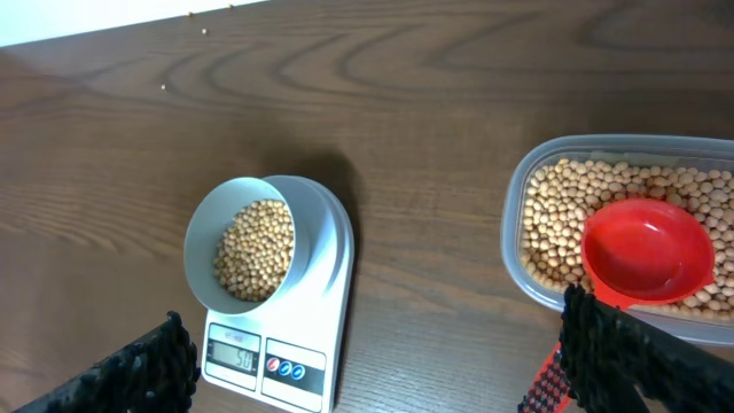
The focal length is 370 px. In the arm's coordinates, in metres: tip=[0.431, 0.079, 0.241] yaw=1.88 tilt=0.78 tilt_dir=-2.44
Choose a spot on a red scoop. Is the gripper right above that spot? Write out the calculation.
Red scoop: pixel (646, 242)
Spot straight below the gripper: (467, 321)
Offset right in the picture ≈ 0.121 m
Offset up in the picture ≈ 0.050 m
Picture right, in the arm's axes = (cos(yaw), sin(yaw)) = (cos(1.88), sin(1.88)) = (-0.304, 0.953)
Picture up, in the arm's axes = (-sin(yaw), cos(yaw)) = (-0.953, -0.304)
Move = offset right · picture right + offset up · picture up = 0.121 · (-0.304, 0.953) + 0.050 · (-0.953, -0.304) = (-0.084, 0.100) m
Goal = tip + move = (0.431, 0.079) + (-0.084, 0.100) = (0.347, 0.179) m
Length of the move = √((-0.084)² + 0.100²) = 0.131 m
Lined up (within 0.02 m)? 0.131 ≥ 0.02, so no
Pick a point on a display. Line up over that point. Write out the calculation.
Display: pixel (233, 356)
Spot straight below the gripper: (467, 321)
Offset right in the picture ≈ -0.232 m
Offset up in the picture ≈ -0.038 m
Picture right, in the arm's axes = (cos(yaw), sin(yaw)) = (cos(1.88), sin(1.88)) = (-0.304, 0.953)
Picture up, in the arm's axes = (-sin(yaw), cos(yaw)) = (-0.953, -0.304)
Move = offset right · picture right + offset up · picture up = -0.232 · (-0.304, 0.953) + (-0.038) · (-0.953, -0.304) = (0.107, -0.210) m
Goal = tip + move = (0.431, 0.079) + (0.107, -0.210) = (0.538, -0.131) m
Length of the move = √(0.107² + (-0.210)²) = 0.236 m
Lined up before the move (within 0.02 m)? 0.236 ≥ 0.02, so no
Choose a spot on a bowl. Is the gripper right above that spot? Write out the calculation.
Bowl: pixel (233, 195)
Spot straight below the gripper: (467, 321)
Offset right in the picture ≈ -0.199 m
Offset up in the picture ≈ 0.111 m
Picture right, in the arm's axes = (cos(yaw), sin(yaw)) = (cos(1.88), sin(1.88)) = (-0.304, 0.953)
Picture up, in the arm's axes = (-sin(yaw), cos(yaw)) = (-0.953, -0.304)
Move = offset right · picture right + offset up · picture up = -0.199 · (-0.304, 0.953) + 0.111 · (-0.953, -0.304) = (-0.045, -0.223) m
Goal = tip + move = (0.431, 0.079) + (-0.045, -0.223) = (0.386, -0.144) m
Length of the move = √((-0.045)² + (-0.223)²) = 0.227 m
Lined up (within 0.02 m)? 0.227 ≥ 0.02, so no
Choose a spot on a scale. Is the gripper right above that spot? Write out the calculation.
Scale: pixel (271, 348)
Spot straight below the gripper: (467, 321)
Offset right in the picture ≈ -0.184 m
Offset up in the picture ≈ -0.028 m
Picture right, in the arm's axes = (cos(yaw), sin(yaw)) = (cos(1.88), sin(1.88)) = (-0.304, 0.953)
Picture up, in the arm's axes = (-sin(yaw), cos(yaw)) = (-0.953, -0.304)
Move = offset right · picture right + offset up · picture up = -0.184 · (-0.304, 0.953) + (-0.028) · (-0.953, -0.304) = (0.083, -0.167) m
Goal = tip + move = (0.431, 0.079) + (0.083, -0.167) = (0.514, -0.088) m
Length of the move = √(0.083² + (-0.167)²) = 0.186 m
Lined up (within 0.02 m)? 0.186 ≥ 0.02, so no
